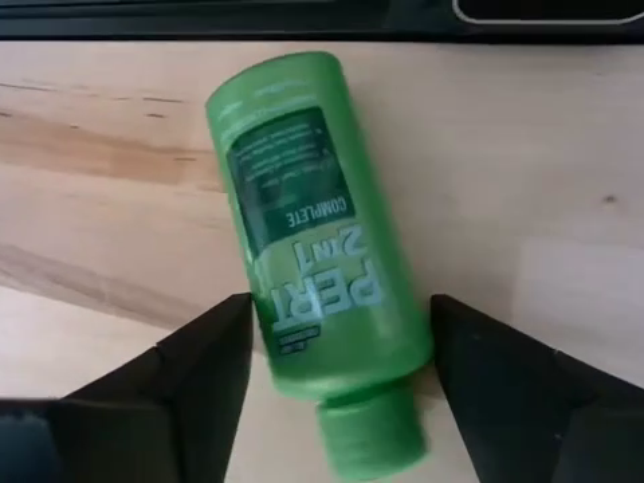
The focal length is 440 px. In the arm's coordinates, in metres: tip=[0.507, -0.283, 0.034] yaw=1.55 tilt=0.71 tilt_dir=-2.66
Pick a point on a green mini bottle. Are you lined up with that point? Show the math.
Green mini bottle: pixel (313, 230)
Going straight down, the gripper lands at: (348, 321)
Gap right in the image ≈ 0.002 m
Gap up in the image ≈ 0.016 m
Image right, in the arm's axes = (cos(yaw), sin(yaw)) = (cos(1.55), sin(1.55)) = (0.021, 1.000)
Image up, in the arm's axes = (-sin(yaw), cos(yaw)) = (-1.000, 0.021)
Move = gap right × image right + gap up × image up = 0.002 × (0.021, 1.000) + 0.016 × (-1.000, 0.021) = (-0.016, 0.002) m
Target = tip + move = (0.507, -0.283) + (-0.016, 0.002) = (0.491, -0.281) m
Distance to move = √((-0.016)² + 0.002²) = 0.016 m
Lined up (within 0.02 m)? 0.016 < 0.02, so yes
